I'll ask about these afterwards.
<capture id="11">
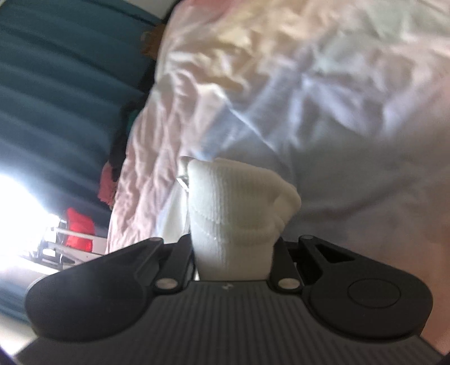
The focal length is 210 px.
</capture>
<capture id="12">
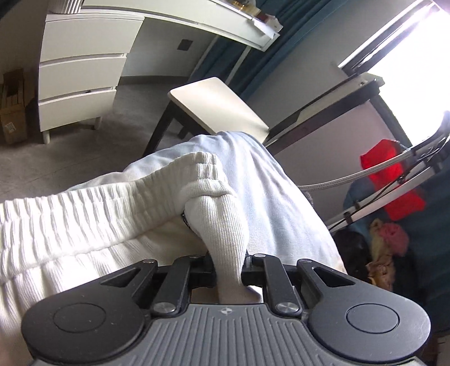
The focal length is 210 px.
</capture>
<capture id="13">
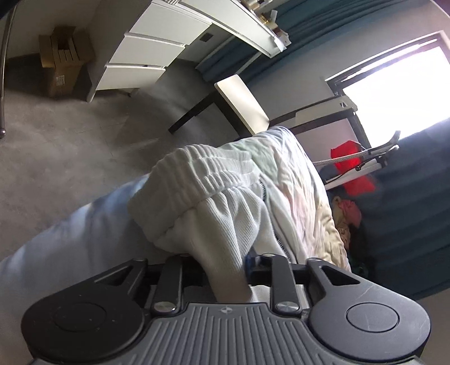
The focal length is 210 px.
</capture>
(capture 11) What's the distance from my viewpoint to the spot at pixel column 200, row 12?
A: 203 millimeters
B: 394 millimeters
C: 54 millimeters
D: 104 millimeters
B: 394 millimeters
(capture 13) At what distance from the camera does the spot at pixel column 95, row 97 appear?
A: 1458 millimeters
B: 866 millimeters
B: 866 millimeters
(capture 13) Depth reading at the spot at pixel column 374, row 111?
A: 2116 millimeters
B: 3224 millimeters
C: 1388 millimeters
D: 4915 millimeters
C: 1388 millimeters
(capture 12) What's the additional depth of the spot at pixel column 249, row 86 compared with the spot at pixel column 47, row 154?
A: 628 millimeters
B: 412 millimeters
A: 628 millimeters
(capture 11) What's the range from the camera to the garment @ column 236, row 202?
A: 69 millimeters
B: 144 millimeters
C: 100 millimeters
A: 69 millimeters
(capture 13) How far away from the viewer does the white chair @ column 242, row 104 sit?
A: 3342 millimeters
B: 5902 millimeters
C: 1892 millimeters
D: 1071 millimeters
D: 1071 millimeters
